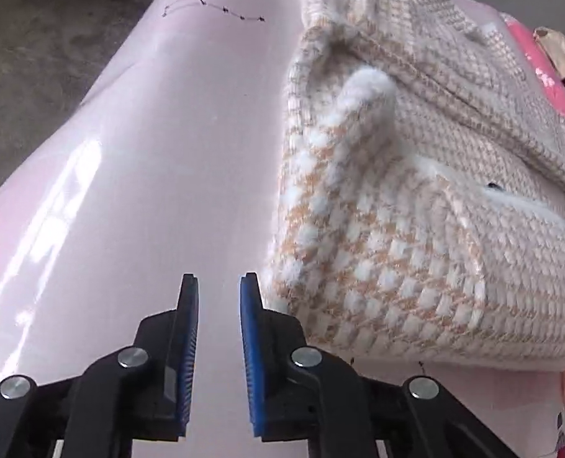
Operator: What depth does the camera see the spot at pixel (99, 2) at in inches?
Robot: 33.0
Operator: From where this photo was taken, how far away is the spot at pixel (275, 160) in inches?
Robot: 8.2
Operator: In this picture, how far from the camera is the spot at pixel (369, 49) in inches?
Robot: 10.5
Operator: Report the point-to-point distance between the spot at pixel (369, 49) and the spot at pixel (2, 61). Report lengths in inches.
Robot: 32.8
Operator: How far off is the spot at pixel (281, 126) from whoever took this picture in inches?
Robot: 8.7
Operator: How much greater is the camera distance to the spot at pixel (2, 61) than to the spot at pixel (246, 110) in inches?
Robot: 16.7
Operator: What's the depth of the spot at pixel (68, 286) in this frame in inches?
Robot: 5.4
